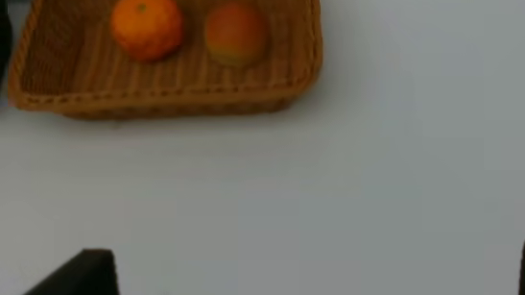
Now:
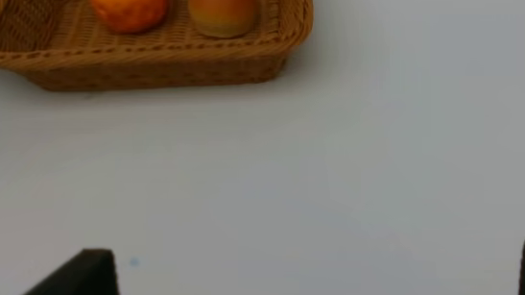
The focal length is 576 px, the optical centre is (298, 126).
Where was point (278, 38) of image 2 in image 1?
[291, 82]
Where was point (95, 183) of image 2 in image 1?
[127, 215]
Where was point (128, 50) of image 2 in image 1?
[152, 94]
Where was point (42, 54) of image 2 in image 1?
[73, 97]
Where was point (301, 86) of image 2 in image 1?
[312, 114]
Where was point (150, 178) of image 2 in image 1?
[176, 211]
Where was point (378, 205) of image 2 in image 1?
[383, 240]
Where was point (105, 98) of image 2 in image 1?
[129, 126]
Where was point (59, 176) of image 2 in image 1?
[93, 208]
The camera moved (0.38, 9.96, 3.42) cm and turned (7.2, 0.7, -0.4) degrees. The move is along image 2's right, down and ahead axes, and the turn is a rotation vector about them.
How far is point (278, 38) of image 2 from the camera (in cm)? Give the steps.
Same point in image 1: (291, 82)
Lens distortion: small
Without the rotation = (291, 82) rotated by (-7.2, -0.7, 0.4) degrees = (284, 154)
Disparity in y = 154 - 38 = 116 px
Pixels from centre = 154 - 126 = 28 px
Depth = (focal length * move down - pixels from centre * move ahead) / disparity = (576 * 9.96 - 28 * 3.42) / 116 = (5736.96 - 95.76) / 116 = 5641.2 / 116 = 48.6 cm
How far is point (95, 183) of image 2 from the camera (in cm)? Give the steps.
Same point in image 1: (127, 215)
Lens distortion: small
Without the rotation = (127, 215) rotated by (-7.2, -0.7, 0.4) degrees = (114, 290)
Disparity in y = 290 - 183 = 107 px
Pixels from centre = 290 - 126 = 164 px
Depth = (focal length * move down - pixels from centre * move ahead) / disparity = (576 * 9.96 - 164 * 3.42) / 107 = (5736.96 - 560.88) / 107 = 5176.08 / 107 = 48.4 cm
